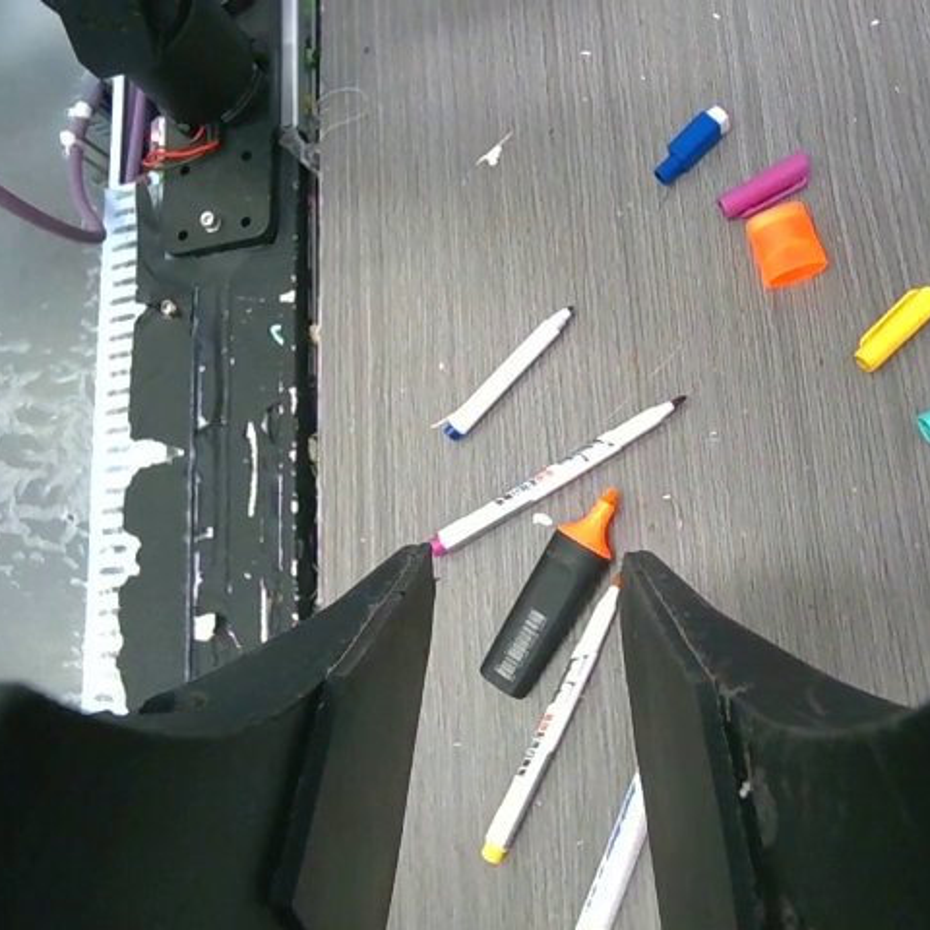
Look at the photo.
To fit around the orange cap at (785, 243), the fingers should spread 3 centimeters.
